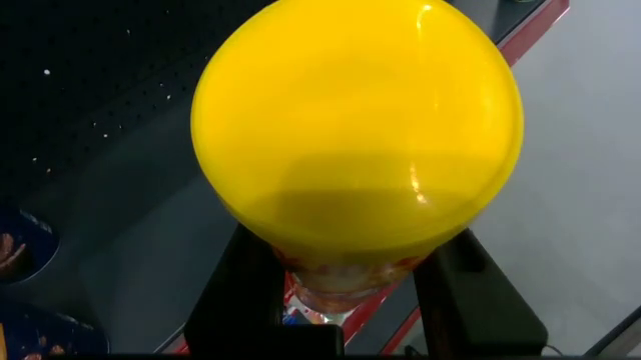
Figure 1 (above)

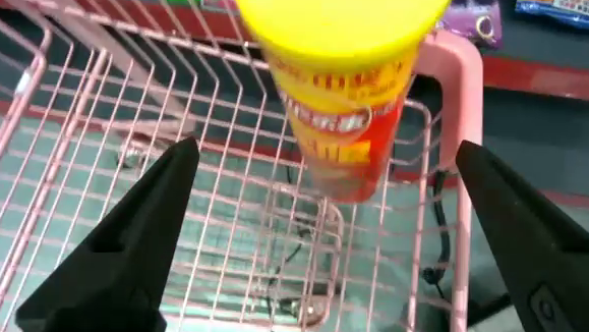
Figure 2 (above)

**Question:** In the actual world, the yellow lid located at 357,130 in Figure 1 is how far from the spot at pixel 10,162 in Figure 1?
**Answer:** It comes to 19.1in.

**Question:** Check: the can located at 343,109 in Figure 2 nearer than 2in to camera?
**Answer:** No.

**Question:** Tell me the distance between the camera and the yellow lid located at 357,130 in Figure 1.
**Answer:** Somewhere near 2.4in.

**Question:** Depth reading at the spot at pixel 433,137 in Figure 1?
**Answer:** Around 2.4in.

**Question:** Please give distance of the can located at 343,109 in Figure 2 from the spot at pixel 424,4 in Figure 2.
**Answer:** Roughly 1.7in in a straight line.

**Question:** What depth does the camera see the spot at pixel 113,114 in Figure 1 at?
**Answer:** Estimated at 16.7in.

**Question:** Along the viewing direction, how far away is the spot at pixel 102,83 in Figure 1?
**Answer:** I'd say 15.7in.

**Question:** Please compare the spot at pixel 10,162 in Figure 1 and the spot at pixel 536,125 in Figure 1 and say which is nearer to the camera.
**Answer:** I'd say the spot at pixel 10,162 in Figure 1.

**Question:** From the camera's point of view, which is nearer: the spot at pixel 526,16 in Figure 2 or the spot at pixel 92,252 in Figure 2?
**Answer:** The spot at pixel 92,252 in Figure 2 is nearer.

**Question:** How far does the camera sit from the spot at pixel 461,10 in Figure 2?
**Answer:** Estimated at 17.1in.

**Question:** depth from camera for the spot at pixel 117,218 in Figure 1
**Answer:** Estimated at 14.1in.

